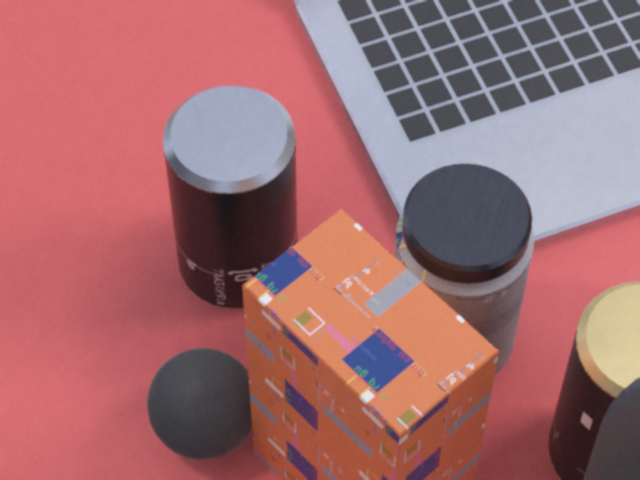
From the lens, the ball at (201, 404) is about 33.6 in away.
From where the picture was taken, the jar at (471, 246) is about 32.3 in away.
Of the box at (361, 366) and the can at (230, 188), the camera is farther from the can.
Relative to the camera, the spot at (389, 232) is deeper than the spot at (454, 272) by 6.0 in.
